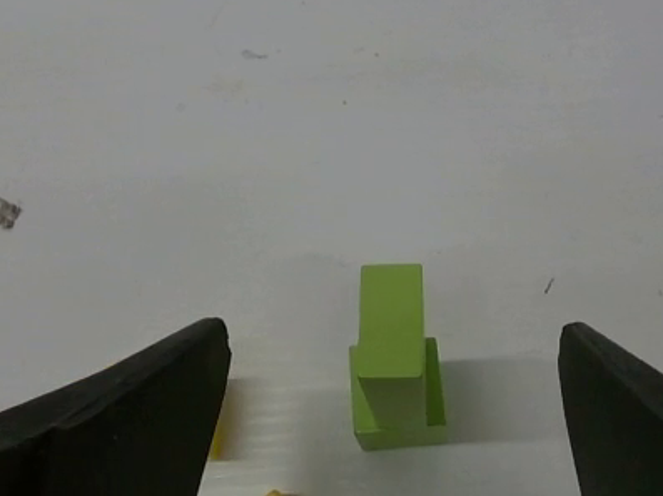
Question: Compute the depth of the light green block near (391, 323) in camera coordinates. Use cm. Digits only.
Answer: 13.3

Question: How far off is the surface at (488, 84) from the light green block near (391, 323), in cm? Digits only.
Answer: 14.9

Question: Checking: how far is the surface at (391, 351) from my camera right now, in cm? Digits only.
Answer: 13.0

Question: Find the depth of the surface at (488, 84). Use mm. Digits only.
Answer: 250

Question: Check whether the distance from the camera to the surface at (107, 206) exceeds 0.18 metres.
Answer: Yes.

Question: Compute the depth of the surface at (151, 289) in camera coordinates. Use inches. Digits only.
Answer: 9.1

